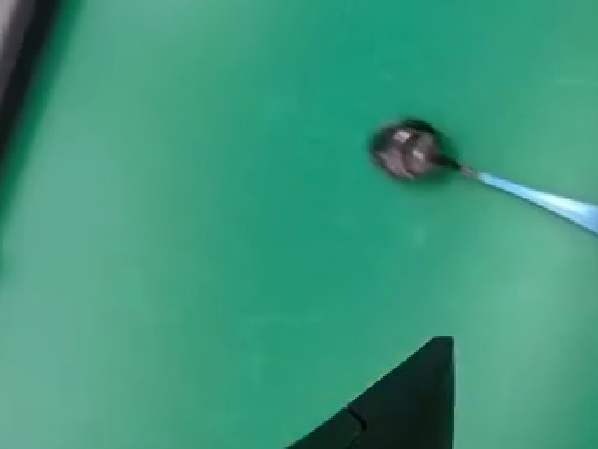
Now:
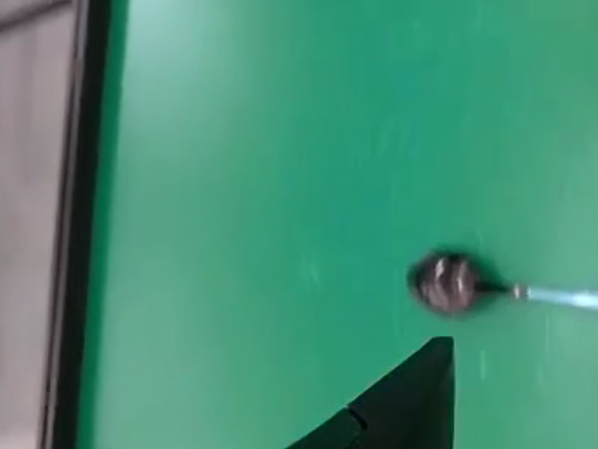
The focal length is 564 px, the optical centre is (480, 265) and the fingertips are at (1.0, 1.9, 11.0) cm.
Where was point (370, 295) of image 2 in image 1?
[328, 148]
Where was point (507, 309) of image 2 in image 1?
[457, 184]
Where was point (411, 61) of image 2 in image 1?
out of view
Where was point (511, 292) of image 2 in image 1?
[464, 169]
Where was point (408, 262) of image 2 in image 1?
[372, 124]
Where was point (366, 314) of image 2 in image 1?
[319, 163]
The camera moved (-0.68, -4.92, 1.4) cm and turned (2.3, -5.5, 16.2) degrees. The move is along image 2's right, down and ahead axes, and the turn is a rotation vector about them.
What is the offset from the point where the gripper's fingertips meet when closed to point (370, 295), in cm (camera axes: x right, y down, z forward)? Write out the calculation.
In image 1: (328, 148)
Lens distortion: small
Without the rotation = (328, 148) rotated by (-2.3, 5.5, -16.2) degrees = (362, 212)
Shift in y = 212 - 295 = -83 px
Pixels from centre = 212 - 265 = -53 px
Depth = (focal length · move down - pixels from centre · move ahead) / shift = (564 · (-4.92) - (-53) · 1.4) / (-83) = (-2774.88 - (-74.2)) / (-83) = -2700.68 / (-83) = 32.5 cm
Right of the camera = (x - centre x) · depth / focal length = (370 - 480) · 32.5 / 564 = -6.3 cm
Down from the camera = (y - centre y) · depth / focal length = (295 - 265) · 32.5 / 564 = 1.7 cm
From the fingertips = (right, down, depth) - fingertips = (-6.3, 1.7, 32.5) - (1.0, 1.9, 11.0) = (-7.3, -0.2, 21.5) cm
Would closing now pinch that exact spot? no
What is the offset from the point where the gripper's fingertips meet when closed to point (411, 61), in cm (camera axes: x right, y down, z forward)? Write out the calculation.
In image 1: out of view, so can't triangulate
Depth by eye ≈ 32.3 cm
Right of the camera = (x - centre x) · depth / focal length = (411 - 480) · 32.3 / 564 = -4.0 cm
Down from the camera = (y - centre y) · depth / focal length = (61 - 265) · 32.3 / 564 = -11.7 cm
From the fingertips = (right, down, depth) - fingertips = (-4.0, -11.7, 32.3) - (1.0, 1.9, 11.0) = (-5.0, -13.6, 21.3) cm
Would closing now pinch that exact spot? no
